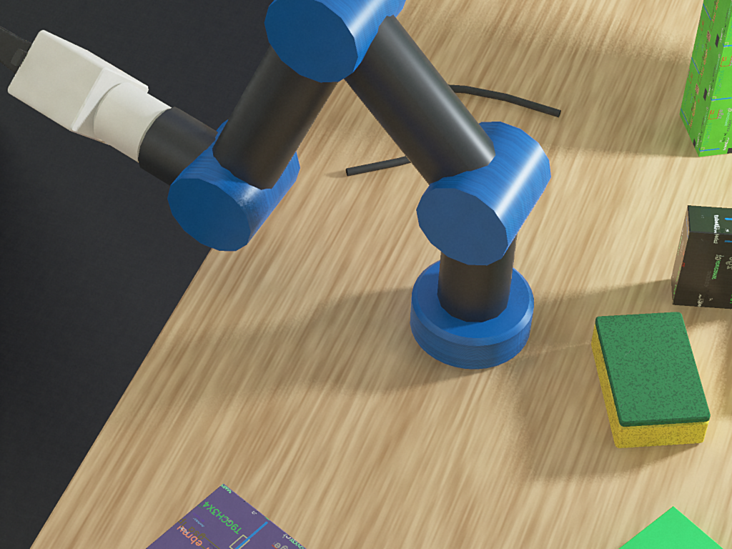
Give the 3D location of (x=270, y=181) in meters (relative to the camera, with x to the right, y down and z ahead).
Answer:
(-0.069, -0.068, 1.315)

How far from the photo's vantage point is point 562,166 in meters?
1.50

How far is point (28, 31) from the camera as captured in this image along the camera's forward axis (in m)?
2.72

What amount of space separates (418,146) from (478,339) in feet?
0.56

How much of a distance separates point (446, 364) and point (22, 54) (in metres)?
0.39

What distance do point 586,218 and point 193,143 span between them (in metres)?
0.34

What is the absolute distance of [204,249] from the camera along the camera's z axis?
243.0 cm

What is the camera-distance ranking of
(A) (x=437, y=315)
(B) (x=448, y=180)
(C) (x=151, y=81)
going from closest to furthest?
1. (B) (x=448, y=180)
2. (A) (x=437, y=315)
3. (C) (x=151, y=81)

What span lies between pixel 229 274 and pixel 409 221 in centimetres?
15.3

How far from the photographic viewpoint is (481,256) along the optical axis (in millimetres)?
1264

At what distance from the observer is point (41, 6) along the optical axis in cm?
276.1

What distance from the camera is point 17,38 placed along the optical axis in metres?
1.38

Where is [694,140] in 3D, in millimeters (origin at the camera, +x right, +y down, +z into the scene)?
(275, -112, 1519)

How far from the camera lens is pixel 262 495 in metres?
1.27

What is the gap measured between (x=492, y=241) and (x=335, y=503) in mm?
213

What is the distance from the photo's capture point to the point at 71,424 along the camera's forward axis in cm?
222.4

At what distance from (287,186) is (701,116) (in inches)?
14.60

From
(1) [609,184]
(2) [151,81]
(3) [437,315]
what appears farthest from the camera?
(2) [151,81]

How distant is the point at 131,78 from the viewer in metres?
1.39

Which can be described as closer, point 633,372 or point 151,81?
point 633,372

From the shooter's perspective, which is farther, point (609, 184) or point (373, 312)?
point (609, 184)

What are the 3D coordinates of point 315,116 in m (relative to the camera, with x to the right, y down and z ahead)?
(-0.035, -0.111, 1.274)

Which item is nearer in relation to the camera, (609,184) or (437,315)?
(437,315)
